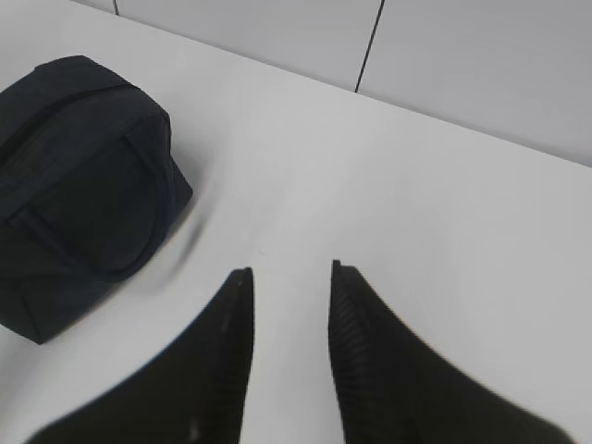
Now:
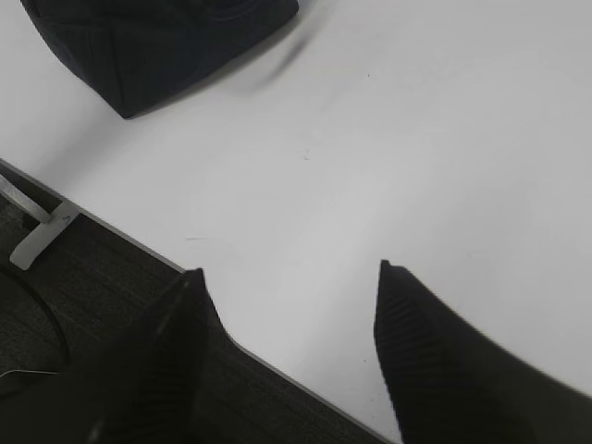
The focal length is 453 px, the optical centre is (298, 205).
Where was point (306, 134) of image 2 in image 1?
hidden
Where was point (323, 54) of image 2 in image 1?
[219, 237]
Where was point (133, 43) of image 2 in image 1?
[43, 296]
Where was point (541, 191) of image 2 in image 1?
hidden
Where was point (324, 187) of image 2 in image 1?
hidden
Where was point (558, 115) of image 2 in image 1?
[414, 273]
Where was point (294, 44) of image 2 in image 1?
[192, 230]
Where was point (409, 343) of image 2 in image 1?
on the gripper
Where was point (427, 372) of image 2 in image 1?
on the gripper
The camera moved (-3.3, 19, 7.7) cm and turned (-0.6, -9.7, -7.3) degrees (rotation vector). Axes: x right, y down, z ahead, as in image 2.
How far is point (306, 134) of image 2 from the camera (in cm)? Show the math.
In image 1: hidden, so can't triangulate
Estimated depth ≈ 43.1 cm
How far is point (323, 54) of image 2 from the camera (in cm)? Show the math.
In image 1: (219, 237)
Lens distortion: small
With the camera's turn undone = (219, 237) rotated by (0.6, 9.7, 7.3) degrees = (293, 226)
Parallax in y = 226 − 54 = 172 px
Pixels from centre = 226 − 205 = 21 px
Depth = (focal length × move down − pixels from centre × move ahead) ÷ parallax = (453 × 19 − 21 × 7.7) ÷ 172 = (8607 − 161.7) ÷ 172 = 8445.3 ÷ 172 = 49.1 cm
